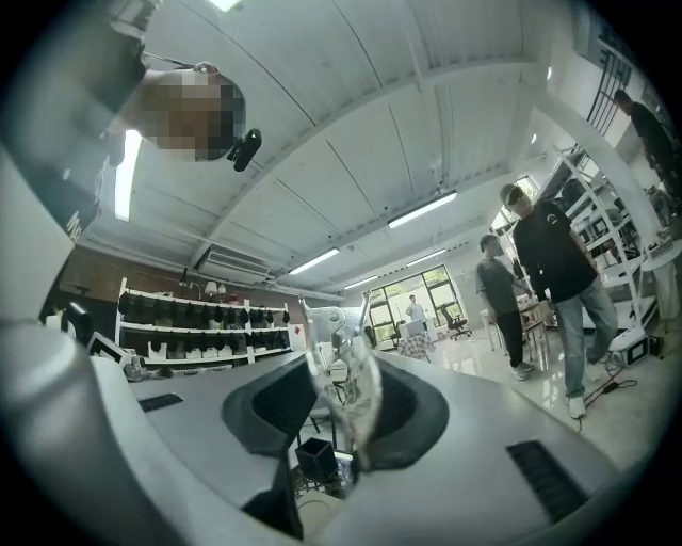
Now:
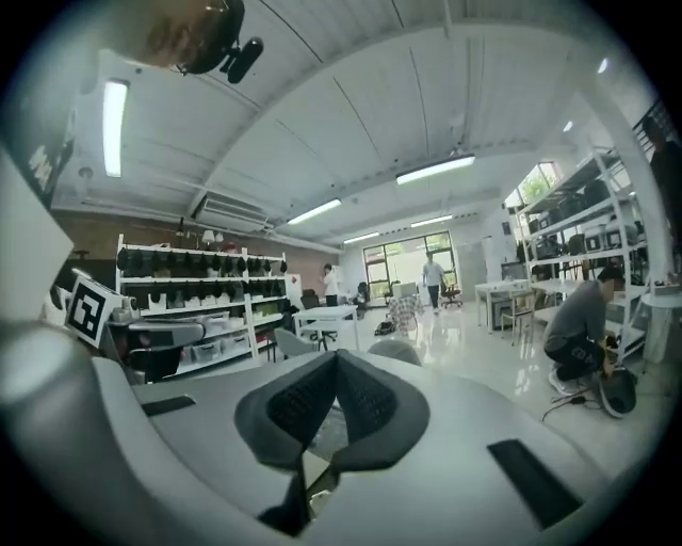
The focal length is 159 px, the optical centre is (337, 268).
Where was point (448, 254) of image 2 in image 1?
[447, 286]
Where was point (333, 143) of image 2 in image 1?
[328, 198]
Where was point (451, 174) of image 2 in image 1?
[437, 211]
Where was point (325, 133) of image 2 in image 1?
[321, 189]
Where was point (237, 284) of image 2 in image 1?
[239, 336]
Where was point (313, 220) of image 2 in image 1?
[313, 269]
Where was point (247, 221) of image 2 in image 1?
[249, 273]
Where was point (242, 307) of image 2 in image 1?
[245, 360]
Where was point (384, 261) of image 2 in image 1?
[385, 303]
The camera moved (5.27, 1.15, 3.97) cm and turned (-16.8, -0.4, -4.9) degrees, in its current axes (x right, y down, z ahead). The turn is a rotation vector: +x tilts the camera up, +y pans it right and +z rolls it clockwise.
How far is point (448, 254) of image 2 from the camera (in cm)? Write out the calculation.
Same point in image 1: (447, 286)
Lens distortion: too large to triangulate
Depth by eye: about 470.2 cm
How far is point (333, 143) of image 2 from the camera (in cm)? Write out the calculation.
Same point in image 1: (328, 198)
Lens distortion: too large to triangulate
Depth by eye: about 177.3 cm
